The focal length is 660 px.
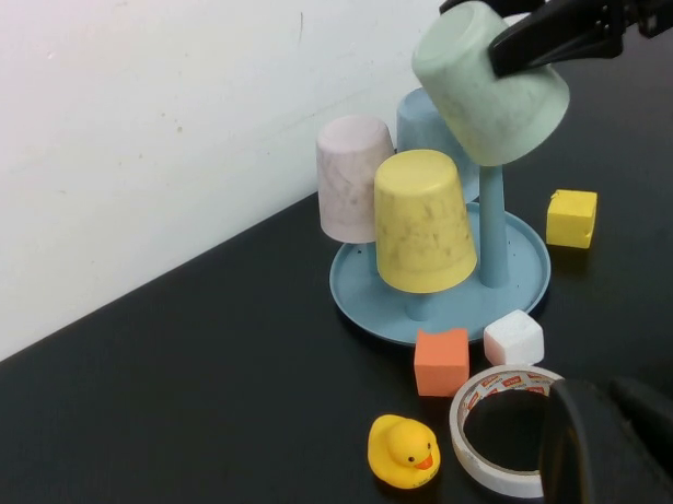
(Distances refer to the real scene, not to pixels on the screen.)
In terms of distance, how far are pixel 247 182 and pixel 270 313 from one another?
15.4cm

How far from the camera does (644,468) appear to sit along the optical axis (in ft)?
0.274

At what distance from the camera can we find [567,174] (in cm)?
68.5

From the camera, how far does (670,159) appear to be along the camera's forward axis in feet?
2.224

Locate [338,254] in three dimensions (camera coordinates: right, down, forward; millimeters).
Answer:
(2, 2, 621)

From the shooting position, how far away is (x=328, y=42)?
0.660 metres

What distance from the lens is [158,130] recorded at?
0.593 m

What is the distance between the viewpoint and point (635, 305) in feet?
1.731

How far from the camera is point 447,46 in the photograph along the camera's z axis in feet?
1.368

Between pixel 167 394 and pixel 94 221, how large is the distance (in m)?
0.173

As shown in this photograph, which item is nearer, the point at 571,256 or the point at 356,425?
the point at 356,425

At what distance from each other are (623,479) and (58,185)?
55.5 cm

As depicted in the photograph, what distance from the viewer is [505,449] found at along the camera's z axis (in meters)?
0.441

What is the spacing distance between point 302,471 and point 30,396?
251 mm

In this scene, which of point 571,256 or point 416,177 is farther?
point 571,256

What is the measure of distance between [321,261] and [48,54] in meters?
0.286

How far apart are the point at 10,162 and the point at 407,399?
0.360 metres

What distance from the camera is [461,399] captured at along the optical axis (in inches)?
18.04

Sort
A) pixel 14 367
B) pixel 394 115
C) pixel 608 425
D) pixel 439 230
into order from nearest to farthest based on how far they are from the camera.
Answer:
pixel 608 425
pixel 439 230
pixel 14 367
pixel 394 115

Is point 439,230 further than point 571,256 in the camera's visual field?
No

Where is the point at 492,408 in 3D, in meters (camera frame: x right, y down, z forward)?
(0.110, 0.110, 0.468)

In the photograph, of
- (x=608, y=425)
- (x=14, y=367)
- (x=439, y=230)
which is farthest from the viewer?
(x=14, y=367)

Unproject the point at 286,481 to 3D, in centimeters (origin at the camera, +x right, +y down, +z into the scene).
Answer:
(-3.4, 15.5, 45.0)
